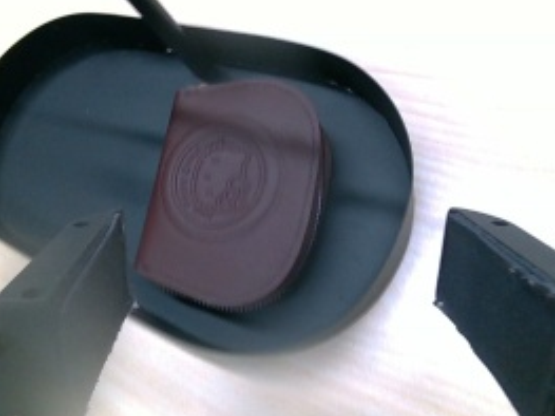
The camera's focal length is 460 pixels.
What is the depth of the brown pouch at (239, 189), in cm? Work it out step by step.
Physical span ≈ 10.8 cm
Endpoints: (211, 307), (265, 81)
Span in the image = √((265 - 211)² + (307 - 81)²) = 232 px
Distance = focal length × physical span / span in the image = 460 × 10.8 / 232 = 21.4 cm
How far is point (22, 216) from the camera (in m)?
0.301
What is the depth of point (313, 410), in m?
0.197
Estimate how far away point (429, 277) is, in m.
0.197
